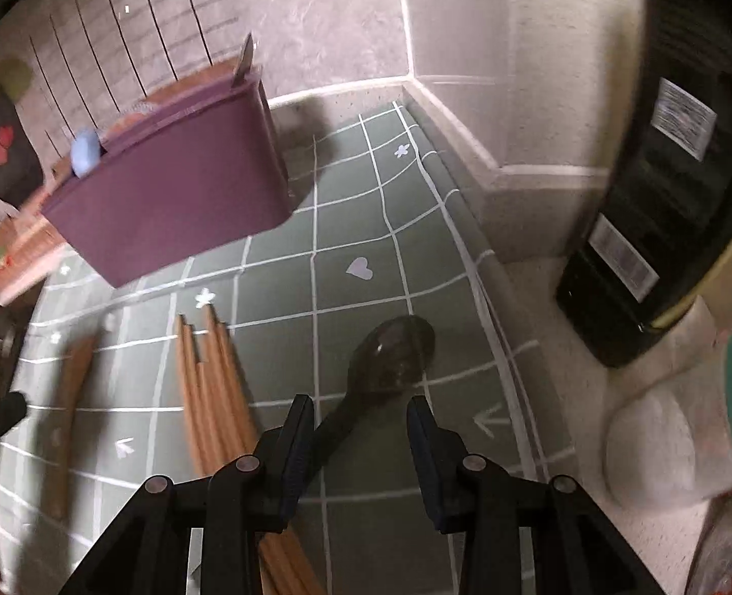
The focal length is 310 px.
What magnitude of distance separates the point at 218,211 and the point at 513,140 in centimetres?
18.3

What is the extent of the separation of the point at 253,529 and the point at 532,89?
18.7 centimetres

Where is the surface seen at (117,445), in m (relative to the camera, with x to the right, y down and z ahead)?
(-0.150, 0.085, 0.128)

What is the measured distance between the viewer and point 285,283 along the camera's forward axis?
18.1 centimetres

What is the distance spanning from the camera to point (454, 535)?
9.2 cm

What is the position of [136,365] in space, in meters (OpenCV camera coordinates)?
(-0.149, 0.041, 0.160)

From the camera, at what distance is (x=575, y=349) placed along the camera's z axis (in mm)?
135

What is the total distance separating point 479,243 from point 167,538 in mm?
167

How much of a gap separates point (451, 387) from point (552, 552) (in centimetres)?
9.1

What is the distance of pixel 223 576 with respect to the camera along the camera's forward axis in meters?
0.04

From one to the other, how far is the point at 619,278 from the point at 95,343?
0.33 metres

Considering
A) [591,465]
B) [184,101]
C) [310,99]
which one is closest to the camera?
[591,465]

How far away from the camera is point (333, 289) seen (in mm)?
173

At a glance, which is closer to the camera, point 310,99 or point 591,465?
point 591,465

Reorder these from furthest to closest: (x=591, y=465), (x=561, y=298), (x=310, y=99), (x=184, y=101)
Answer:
(x=310, y=99), (x=184, y=101), (x=561, y=298), (x=591, y=465)

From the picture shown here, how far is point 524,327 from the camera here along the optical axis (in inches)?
4.79

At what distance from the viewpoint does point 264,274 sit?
188mm

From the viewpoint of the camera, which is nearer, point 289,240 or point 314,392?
point 314,392

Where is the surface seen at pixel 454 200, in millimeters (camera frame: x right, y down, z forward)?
(50, -56, 167)

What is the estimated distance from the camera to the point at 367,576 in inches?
3.38

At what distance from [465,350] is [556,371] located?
0.05 meters

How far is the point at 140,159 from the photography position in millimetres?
139

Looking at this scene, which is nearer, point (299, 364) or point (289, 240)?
point (299, 364)
